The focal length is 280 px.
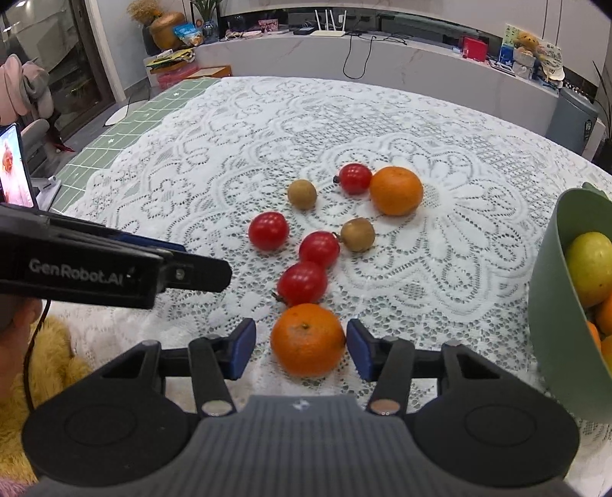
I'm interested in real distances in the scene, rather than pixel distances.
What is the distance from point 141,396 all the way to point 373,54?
1751 mm

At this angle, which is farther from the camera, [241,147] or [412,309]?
[241,147]

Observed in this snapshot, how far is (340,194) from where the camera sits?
0.275 m

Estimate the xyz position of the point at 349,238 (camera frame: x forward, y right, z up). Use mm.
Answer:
(216, 36, 14)

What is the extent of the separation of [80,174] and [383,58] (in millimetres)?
1569

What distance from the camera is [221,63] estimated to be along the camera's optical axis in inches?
65.27

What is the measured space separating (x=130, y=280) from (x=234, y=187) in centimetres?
22.2

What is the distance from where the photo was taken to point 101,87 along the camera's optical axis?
1789mm

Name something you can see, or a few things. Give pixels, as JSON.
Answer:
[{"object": "green bowl", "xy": [555, 306]}, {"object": "yellow-green apple", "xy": [591, 267]}]

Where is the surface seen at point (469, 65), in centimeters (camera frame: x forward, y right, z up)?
(107.9, 89.7, 103.1)

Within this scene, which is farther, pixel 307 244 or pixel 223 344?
pixel 307 244

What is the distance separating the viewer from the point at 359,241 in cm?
21.4

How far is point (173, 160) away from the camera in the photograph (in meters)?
0.341

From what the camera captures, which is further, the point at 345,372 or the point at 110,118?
the point at 110,118

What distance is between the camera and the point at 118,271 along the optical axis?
0.083 meters

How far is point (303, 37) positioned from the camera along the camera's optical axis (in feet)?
4.395

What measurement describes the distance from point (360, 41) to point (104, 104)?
2.288 m

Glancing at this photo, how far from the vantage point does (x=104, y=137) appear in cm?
45.2
